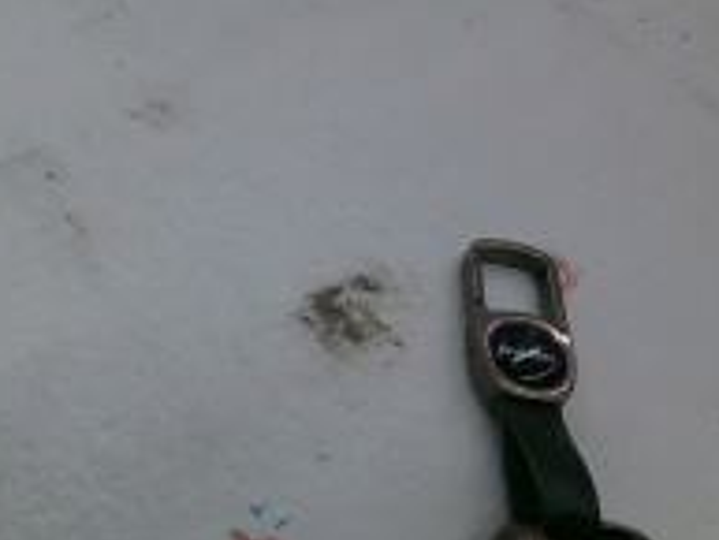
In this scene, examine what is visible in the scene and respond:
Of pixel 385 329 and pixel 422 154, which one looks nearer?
pixel 385 329

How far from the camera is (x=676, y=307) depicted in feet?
0.663

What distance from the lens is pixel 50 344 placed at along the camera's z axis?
0.519ft

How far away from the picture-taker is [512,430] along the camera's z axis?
160 millimetres

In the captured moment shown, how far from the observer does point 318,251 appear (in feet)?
0.616

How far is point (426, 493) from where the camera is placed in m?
0.159

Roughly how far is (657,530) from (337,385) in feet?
0.221

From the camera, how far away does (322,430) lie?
0.162m

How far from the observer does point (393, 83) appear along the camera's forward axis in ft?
0.753

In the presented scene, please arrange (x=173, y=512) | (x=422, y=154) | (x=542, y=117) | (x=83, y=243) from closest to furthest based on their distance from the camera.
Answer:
(x=173, y=512) → (x=83, y=243) → (x=422, y=154) → (x=542, y=117)

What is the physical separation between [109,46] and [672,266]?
0.516 ft

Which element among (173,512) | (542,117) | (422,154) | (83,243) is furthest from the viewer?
(542,117)

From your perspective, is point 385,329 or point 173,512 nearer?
point 173,512

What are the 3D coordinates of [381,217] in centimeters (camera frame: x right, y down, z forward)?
(0.5, -1.3, 19.8)

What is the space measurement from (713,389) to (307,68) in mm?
129

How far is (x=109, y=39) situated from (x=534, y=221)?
0.407 ft

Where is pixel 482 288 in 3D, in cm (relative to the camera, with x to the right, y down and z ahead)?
(2.7, 0.4, 18.7)

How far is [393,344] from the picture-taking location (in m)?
0.177

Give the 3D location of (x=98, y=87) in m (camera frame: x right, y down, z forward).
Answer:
(-0.068, -0.048, 0.204)

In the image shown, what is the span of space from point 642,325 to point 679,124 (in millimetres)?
79

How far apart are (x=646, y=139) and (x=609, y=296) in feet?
0.205

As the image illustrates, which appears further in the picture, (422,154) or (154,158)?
(422,154)

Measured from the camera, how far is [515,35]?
25.7cm
